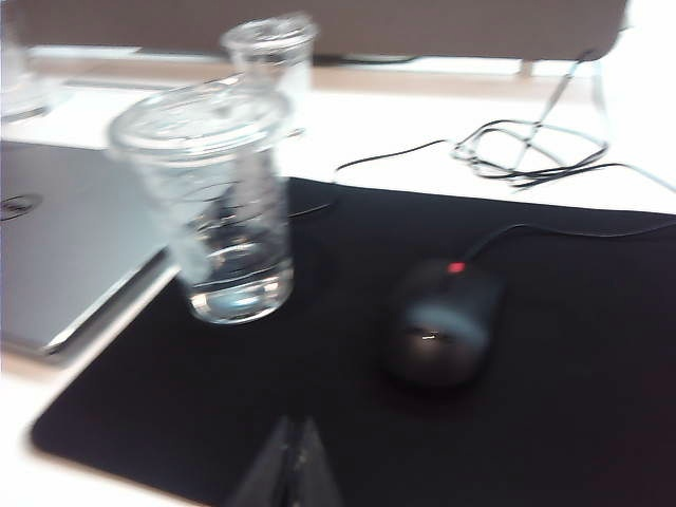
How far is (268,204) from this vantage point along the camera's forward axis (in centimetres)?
26.5

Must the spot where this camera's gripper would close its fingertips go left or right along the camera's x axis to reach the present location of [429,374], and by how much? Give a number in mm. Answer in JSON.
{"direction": "right", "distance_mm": 52}

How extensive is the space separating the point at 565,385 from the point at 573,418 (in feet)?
0.065

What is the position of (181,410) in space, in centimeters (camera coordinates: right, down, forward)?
(-8.5, 8.2, 25.1)

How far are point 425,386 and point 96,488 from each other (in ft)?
0.531

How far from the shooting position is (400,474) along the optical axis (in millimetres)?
214

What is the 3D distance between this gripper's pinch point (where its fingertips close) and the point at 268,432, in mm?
151

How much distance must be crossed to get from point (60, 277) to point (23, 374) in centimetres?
6.9

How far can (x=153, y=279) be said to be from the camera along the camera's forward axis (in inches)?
13.40

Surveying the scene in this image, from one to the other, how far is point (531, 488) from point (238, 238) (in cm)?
18.6

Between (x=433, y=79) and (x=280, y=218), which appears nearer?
(x=280, y=218)

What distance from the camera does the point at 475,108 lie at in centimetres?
56.7

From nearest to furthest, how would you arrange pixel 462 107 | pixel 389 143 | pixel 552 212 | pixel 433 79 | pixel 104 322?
1. pixel 104 322
2. pixel 552 212
3. pixel 389 143
4. pixel 462 107
5. pixel 433 79

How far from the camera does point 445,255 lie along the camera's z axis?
340mm

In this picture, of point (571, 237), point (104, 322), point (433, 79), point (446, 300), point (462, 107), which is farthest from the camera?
point (433, 79)

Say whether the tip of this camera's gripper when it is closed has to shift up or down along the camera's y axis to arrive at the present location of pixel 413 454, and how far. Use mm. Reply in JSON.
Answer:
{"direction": "down", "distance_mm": 56}

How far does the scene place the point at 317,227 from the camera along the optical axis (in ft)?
1.245

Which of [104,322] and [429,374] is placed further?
[104,322]

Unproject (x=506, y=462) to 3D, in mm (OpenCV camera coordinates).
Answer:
(73, 94, 216)

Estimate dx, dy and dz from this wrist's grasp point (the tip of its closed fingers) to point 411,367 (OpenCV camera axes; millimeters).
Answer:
(43, 21, 149)

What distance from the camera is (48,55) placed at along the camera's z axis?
93.4cm

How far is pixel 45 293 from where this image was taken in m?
0.312

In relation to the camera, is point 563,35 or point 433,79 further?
point 433,79

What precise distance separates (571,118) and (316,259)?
353 mm

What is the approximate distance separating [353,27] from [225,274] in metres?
0.529

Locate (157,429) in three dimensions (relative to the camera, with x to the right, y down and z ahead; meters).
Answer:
(-0.093, 0.089, 0.242)

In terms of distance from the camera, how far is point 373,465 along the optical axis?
219 mm
